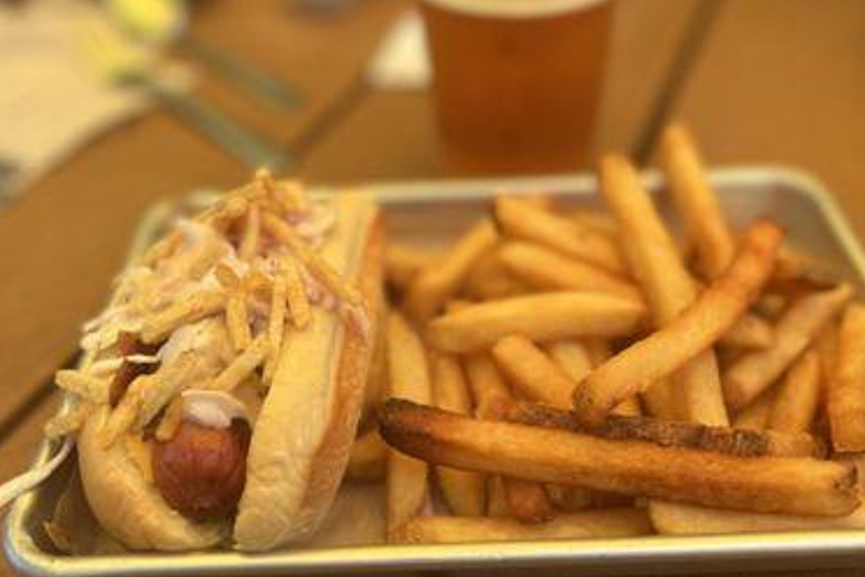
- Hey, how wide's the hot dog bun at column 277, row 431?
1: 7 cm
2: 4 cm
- 1
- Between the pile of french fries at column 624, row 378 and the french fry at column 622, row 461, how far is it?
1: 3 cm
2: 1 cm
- 1
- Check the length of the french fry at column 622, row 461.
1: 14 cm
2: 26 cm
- 1
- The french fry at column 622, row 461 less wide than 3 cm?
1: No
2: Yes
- 2
